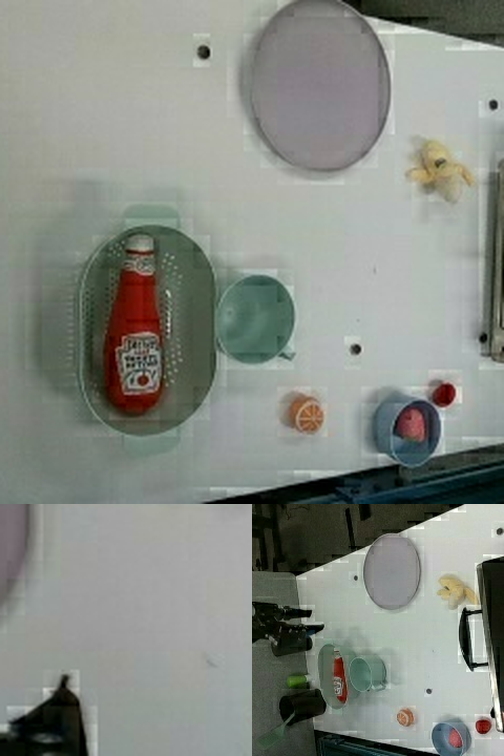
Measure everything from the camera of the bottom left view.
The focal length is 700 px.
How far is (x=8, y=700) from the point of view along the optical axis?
1.827 ft

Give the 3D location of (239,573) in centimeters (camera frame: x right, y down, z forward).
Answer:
(9.2, -4.7, 58.2)

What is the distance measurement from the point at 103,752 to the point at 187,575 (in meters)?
0.16

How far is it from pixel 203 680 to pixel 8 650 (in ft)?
0.53

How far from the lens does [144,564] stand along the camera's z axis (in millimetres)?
570

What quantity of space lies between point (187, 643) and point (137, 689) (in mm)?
55

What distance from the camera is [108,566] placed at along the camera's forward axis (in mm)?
566

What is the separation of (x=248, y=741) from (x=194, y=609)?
11.5 cm

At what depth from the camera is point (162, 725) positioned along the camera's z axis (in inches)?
22.72

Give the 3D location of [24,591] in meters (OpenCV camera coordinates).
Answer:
(-0.082, -0.031, 0.557)

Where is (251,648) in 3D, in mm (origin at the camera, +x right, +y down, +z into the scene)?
(100, 14, 585)

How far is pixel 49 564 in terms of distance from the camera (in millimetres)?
558

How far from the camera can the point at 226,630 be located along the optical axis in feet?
1.91

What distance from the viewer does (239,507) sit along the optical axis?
58.1 centimetres

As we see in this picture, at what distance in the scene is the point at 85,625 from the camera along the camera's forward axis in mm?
565

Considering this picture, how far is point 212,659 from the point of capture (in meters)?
0.58
